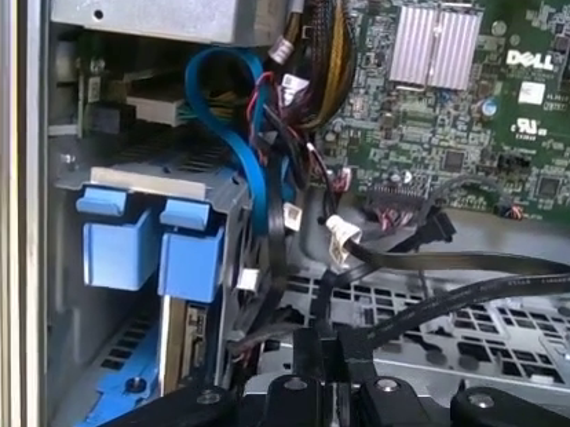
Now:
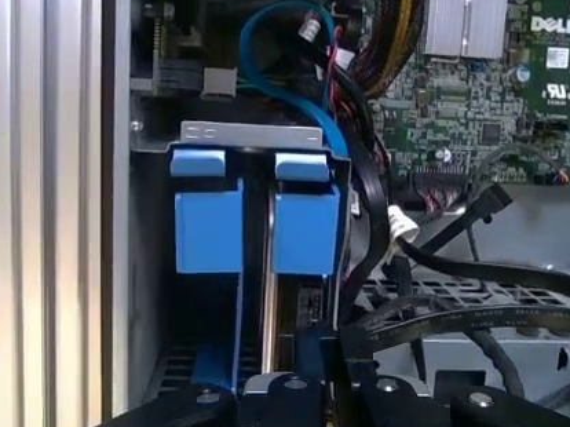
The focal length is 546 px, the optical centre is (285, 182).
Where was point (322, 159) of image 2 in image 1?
[205, 208]
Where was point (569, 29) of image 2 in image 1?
[547, 65]
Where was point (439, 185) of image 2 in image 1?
[395, 204]
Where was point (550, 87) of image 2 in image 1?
[520, 121]
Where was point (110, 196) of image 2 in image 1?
[25, 225]
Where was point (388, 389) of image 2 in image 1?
on the gripper
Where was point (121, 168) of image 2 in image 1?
[33, 205]
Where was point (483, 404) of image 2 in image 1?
on the gripper
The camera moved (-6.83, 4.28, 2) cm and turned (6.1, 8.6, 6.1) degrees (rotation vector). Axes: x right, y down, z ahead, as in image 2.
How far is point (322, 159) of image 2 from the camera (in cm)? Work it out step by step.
Match in image 1: (205, 208)
Lens distortion: small
With the camera's turn undone = (205, 208) rotated by (-6.1, -8.6, -6.1) degrees = (124, 282)
Parallax in x = 124 - 322 = -198 px
Pixels from centre = 124 - 285 = -161 px
Depth = (focal length * move right - pixels from centre * move ahead) / parallax = (546 * (-6.83) - (-161) * 2) / (-198) = (-3729.18 - (-322)) / (-198) = -3407.18 / (-198) = 17.2 cm
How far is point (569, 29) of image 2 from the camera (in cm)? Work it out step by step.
Match in image 1: (547, 65)
Lens distortion: small
With the camera's turn undone = (547, 65) rotated by (-6.1, -8.6, -6.1) degrees = (439, 109)
Parallax in x = 439 - 569 = -130 px
Pixels from centre = 439 - 285 = 154 px
Depth = (focal length * move right - pixels from centre * move ahead) / parallax = (546 * (-6.83) - 154 * 2) / (-130) = (-3729.18 - 308) / (-130) = -4037.18 / (-130) = 31.1 cm
